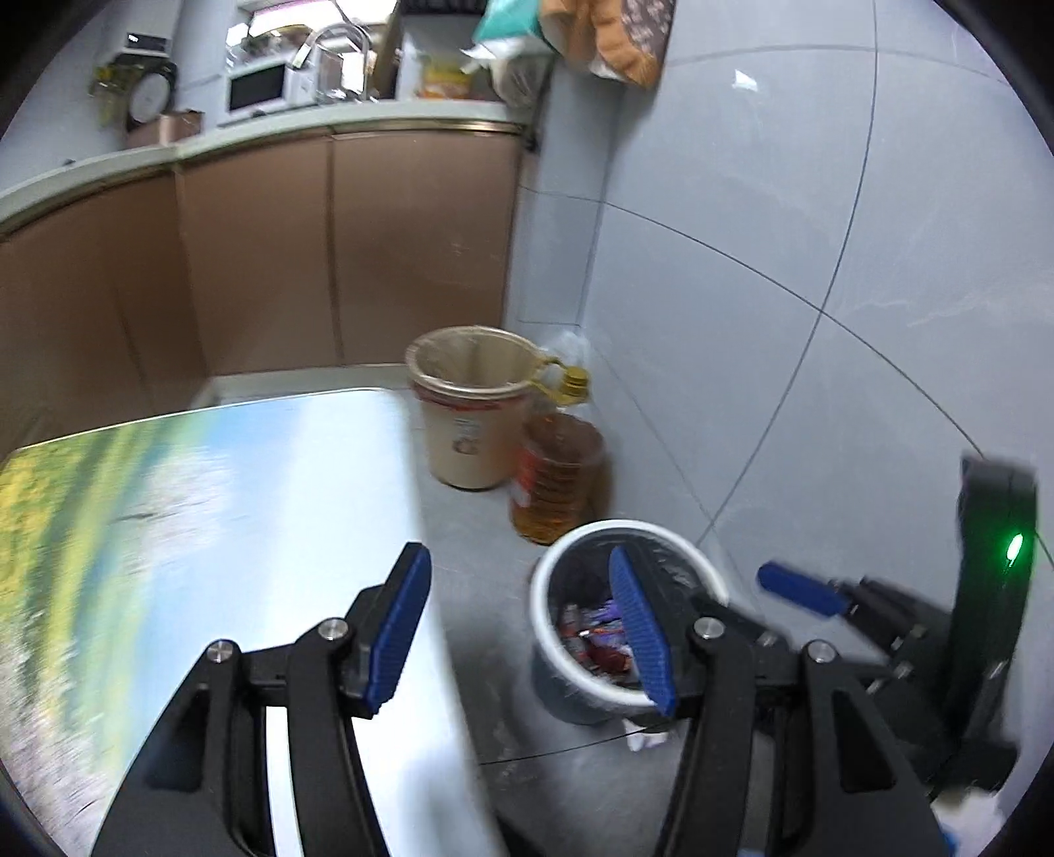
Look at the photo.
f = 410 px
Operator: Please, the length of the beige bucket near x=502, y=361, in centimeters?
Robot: 35.0 cm
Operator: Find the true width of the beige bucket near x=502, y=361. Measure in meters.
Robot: 0.210 m
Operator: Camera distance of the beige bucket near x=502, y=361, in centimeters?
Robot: 88.6 cm
